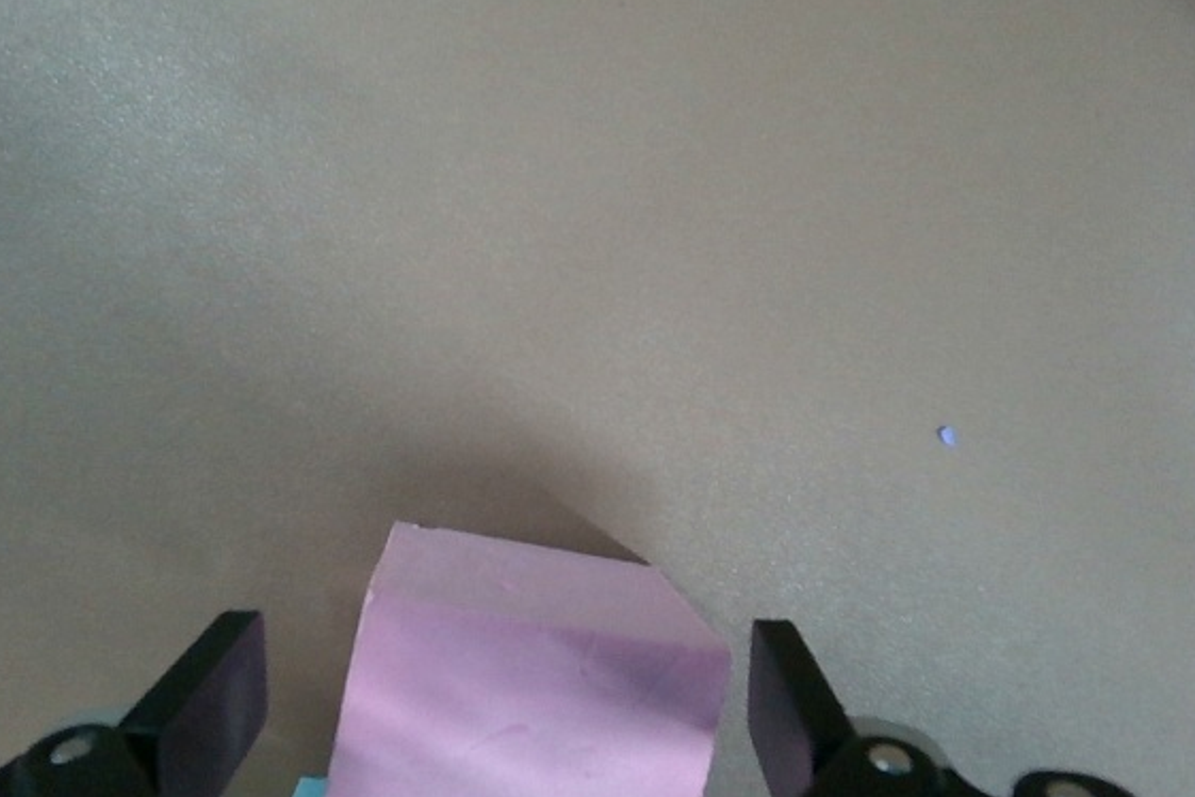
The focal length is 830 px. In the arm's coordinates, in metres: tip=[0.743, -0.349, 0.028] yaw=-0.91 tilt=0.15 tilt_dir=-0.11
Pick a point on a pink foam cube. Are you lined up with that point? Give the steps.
Pink foam cube: at (520, 704)
Spot straight below the gripper: (508, 662)
Error right in the image: about 0.001 m
Error up in the image: about 0.004 m
Image right, in the arm's axes = (cos(yaw), sin(yaw)) = (cos(-0.91), sin(-0.91)) = (0.614, -0.790)
Image up, in the arm's axes = (-sin(yaw), cos(yaw)) = (0.790, 0.614)
Move = error right * image right + error up * image up = 0.001 * (0.614, -0.790) + 0.004 * (0.790, 0.614) = (0.004, 0.002) m
New position = tip + move = (0.743, -0.349) + (0.004, 0.002) = (0.747, -0.347) m
Length of the move = sqrt(0.004^2 + 0.002^2) = 0.004 m
Lined up (within 0.02 m)? 0.004 < 0.02, so yes
